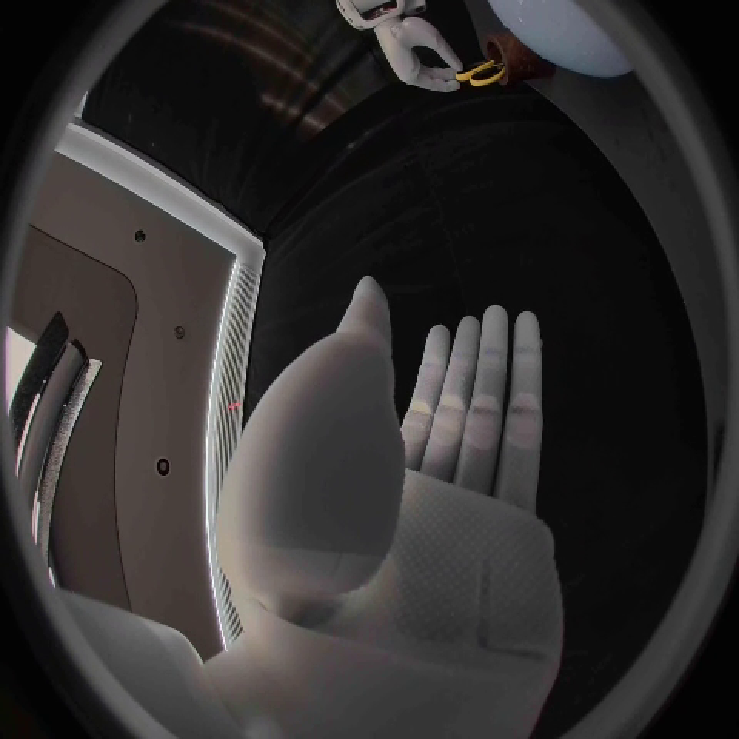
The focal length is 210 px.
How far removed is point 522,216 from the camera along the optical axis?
1.505 ft

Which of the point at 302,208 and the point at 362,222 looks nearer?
the point at 362,222

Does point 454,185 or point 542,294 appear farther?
point 454,185

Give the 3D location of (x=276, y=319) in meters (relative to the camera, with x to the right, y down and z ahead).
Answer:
(-0.590, -0.253, 1.186)

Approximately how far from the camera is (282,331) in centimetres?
110.9

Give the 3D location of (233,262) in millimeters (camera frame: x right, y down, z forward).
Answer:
(-1064, -665, 1304)

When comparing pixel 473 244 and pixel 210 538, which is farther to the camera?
pixel 210 538

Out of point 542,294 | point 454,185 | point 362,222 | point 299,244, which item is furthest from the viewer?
point 299,244

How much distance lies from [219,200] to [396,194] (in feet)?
4.594

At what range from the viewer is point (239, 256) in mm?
1346

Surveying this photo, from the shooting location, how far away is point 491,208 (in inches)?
20.47

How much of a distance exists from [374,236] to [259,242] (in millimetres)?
1297

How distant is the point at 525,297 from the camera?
451 millimetres

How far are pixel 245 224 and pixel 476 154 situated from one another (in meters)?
1.687

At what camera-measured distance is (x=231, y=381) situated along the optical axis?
4.018 ft

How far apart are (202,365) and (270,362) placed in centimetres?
49.1

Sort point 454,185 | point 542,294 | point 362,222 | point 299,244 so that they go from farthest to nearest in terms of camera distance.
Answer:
point 299,244, point 362,222, point 454,185, point 542,294

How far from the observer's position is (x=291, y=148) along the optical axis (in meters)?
0.929

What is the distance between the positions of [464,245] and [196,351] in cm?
149.7

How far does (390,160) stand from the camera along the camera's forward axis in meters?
0.809

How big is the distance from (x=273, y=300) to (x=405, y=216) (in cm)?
96.7

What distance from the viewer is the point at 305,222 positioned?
1182 millimetres

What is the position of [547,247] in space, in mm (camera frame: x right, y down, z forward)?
(484, -274, 414)
